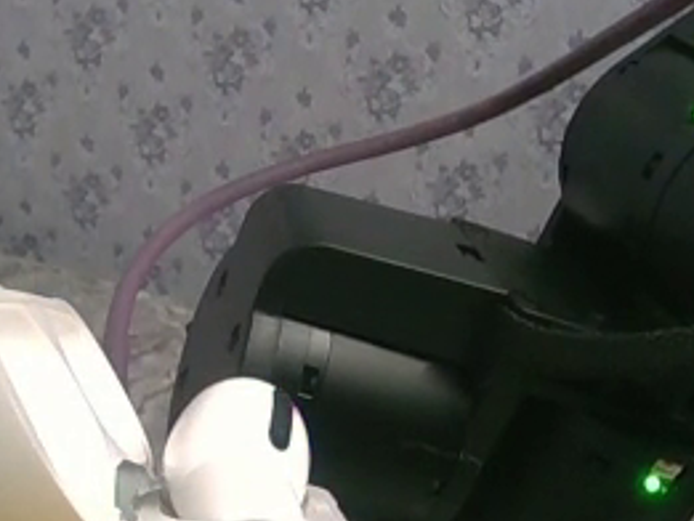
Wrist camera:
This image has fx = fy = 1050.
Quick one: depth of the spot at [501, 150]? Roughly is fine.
72 cm
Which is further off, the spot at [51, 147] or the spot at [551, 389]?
the spot at [51, 147]
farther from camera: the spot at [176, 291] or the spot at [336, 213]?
the spot at [176, 291]
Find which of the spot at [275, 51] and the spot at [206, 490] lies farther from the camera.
the spot at [275, 51]
